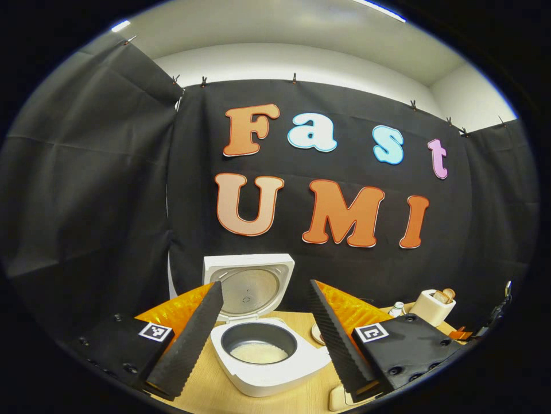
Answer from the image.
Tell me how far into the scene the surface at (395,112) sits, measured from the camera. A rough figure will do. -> 75 cm.
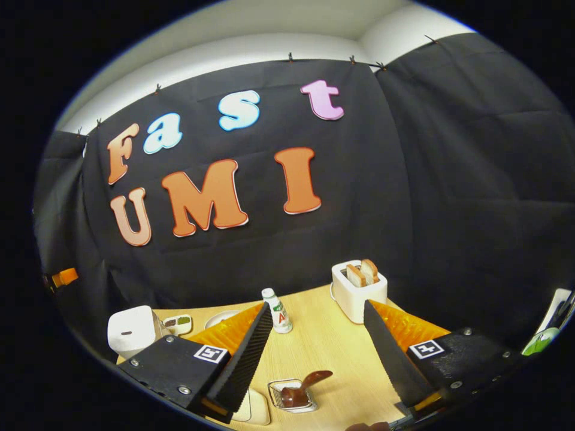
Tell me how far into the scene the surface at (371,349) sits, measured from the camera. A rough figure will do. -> 34 cm.
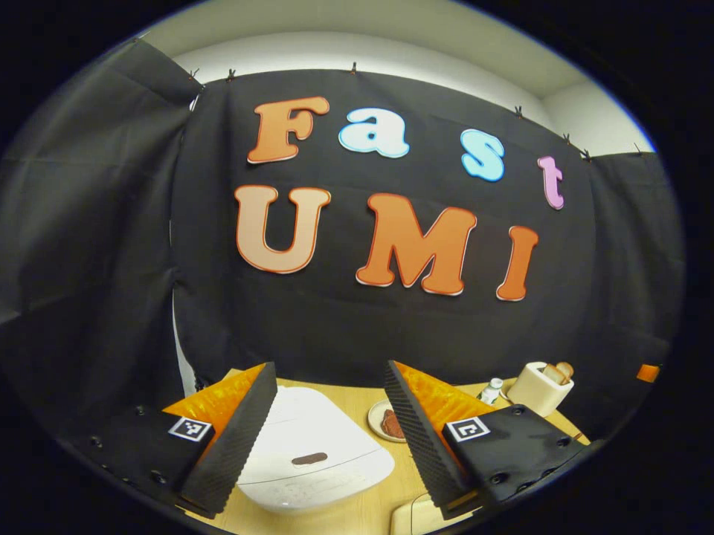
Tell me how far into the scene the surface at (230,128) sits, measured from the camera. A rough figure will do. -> 64 cm.
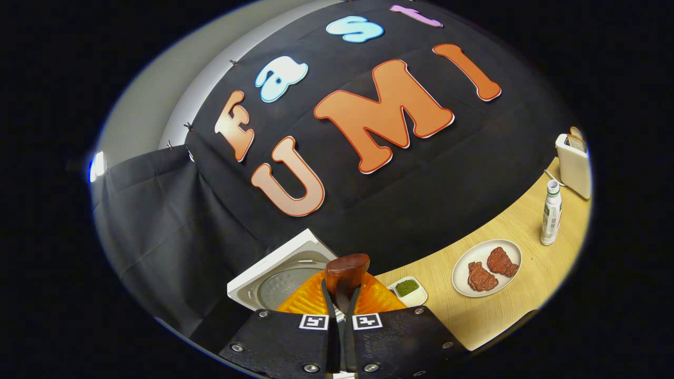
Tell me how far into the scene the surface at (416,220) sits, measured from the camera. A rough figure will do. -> 54 cm.
